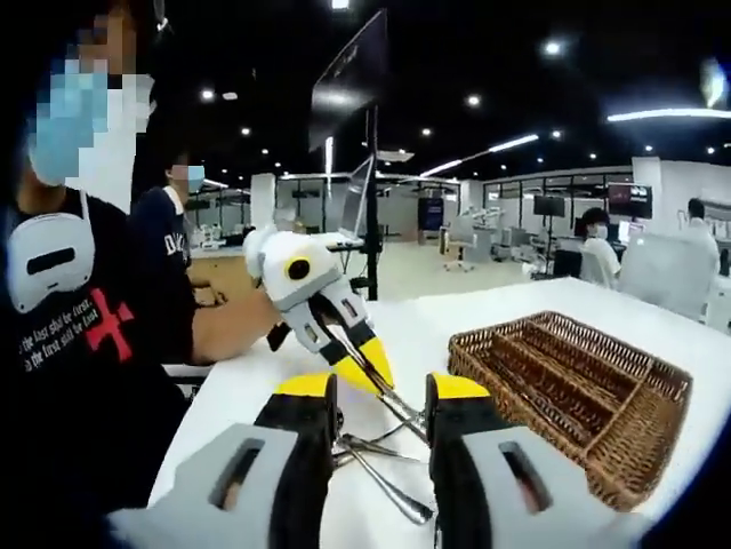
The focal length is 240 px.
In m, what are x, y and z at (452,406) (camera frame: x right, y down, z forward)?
(0.029, 0.053, 0.078)

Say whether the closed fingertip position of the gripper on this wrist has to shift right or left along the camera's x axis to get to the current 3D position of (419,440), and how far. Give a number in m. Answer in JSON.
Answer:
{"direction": "right", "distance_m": 0.045}

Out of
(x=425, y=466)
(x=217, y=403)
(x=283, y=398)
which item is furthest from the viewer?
(x=217, y=403)

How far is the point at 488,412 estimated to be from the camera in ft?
0.229

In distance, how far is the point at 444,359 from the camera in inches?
19.18

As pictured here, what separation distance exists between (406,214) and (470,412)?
5.296 meters

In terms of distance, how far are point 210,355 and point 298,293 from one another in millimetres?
296

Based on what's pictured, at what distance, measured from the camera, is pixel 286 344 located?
48.8 centimetres

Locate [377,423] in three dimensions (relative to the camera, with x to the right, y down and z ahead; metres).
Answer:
(0.000, 0.220, 0.288)

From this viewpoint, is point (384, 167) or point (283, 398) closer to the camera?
point (283, 398)

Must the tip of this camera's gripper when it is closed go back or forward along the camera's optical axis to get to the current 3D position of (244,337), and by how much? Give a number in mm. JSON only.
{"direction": "forward", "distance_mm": 229}

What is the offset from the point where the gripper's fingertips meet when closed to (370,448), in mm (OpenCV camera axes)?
(-20, 168, 108)

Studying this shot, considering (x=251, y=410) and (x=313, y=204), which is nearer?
(x=251, y=410)

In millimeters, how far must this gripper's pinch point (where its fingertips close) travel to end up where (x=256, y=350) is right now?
416

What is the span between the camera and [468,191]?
16.805 feet

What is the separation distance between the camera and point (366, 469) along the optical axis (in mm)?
201

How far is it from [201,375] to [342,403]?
33.8 cm

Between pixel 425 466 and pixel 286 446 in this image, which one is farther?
pixel 425 466

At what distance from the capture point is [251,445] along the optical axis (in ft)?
0.164

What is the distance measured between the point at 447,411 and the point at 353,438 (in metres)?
0.244

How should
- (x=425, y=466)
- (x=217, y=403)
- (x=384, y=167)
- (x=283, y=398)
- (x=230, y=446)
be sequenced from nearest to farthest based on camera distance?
(x=230, y=446)
(x=283, y=398)
(x=425, y=466)
(x=217, y=403)
(x=384, y=167)

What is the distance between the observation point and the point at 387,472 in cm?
19.8

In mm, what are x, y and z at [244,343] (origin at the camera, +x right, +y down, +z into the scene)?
(-231, 135, 362)

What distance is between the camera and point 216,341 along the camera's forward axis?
341 mm

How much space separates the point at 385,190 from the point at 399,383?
16.469 ft

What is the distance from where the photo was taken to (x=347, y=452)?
0.736 ft

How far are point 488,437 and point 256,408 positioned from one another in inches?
12.99
